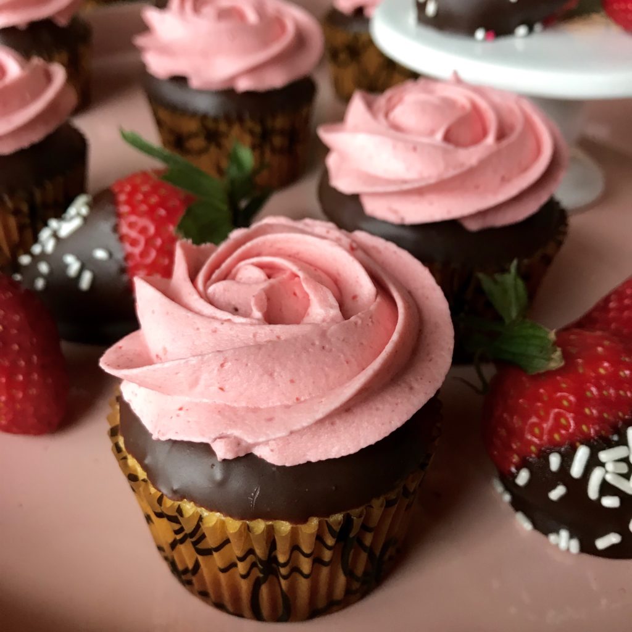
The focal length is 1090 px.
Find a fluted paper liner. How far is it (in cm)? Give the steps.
Location: (273, 549)
Endpoints: (152, 534), (392, 561)
Span in pixels = √((392 − 152)² + (561 − 534)²) = 242 px
Real span ≈ 4.6 cm
Distance from the camera = focal length × real span ÷ span in pixels = 1090 × 4.6 ÷ 242 = 20.7 cm
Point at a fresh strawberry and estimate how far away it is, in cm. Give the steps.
Location: (133, 238)
Endpoints: (44, 300), (253, 155)
Span in pixels = √((253 − 44)² + (300 − 155)²) = 254 px
Real span ≈ 6.0 cm
Distance from the camera = focal length × real span ÷ span in pixels = 1090 × 6.0 ÷ 254 = 25.7 cm
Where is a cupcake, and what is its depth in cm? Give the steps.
Location: (281, 413)
Endpoints: (246, 615), (313, 220)
Span in pixels = √((313 − 246)² + (615 − 220)²) = 401 px
Real span ≈ 7.4 cm
Distance from the camera = focal length × real span ÷ span in pixels = 1090 × 7.4 ÷ 401 = 20.1 cm
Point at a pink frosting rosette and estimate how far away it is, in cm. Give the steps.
Location: (286, 344)
Endpoints: (101, 364), (450, 323)
Span in pixels = √((450 − 101)² + (364 − 323)²) = 351 px
Real span ≈ 6.4 cm
Distance from the camera = focal length × real span ÷ span in pixels = 1090 × 6.4 ÷ 351 = 19.9 cm
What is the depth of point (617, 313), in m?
0.239
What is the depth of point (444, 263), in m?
0.256
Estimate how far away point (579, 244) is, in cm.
32.1
